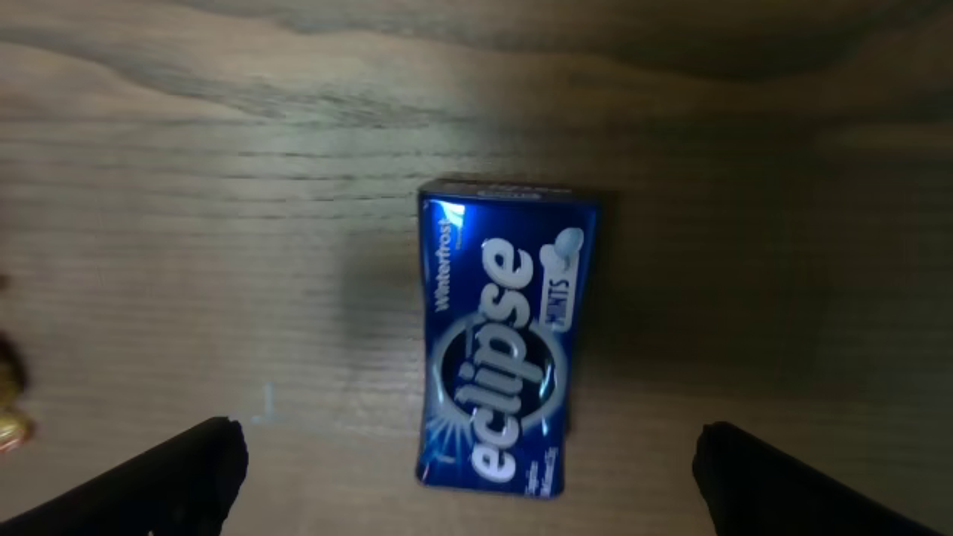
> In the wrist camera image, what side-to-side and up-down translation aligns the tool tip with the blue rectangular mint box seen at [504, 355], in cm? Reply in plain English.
Move 0.6 centimeters right and 0.4 centimeters up.
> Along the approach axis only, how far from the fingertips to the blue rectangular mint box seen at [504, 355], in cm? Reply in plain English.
The blue rectangular mint box seen at [504, 355]: 1.7 centimeters.
